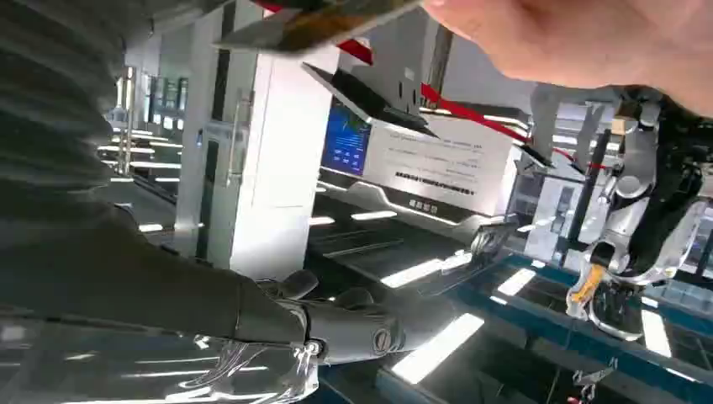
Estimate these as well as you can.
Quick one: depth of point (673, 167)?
About 1.36 m

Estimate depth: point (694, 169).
About 1.35 m

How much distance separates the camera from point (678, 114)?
About 1.31 m

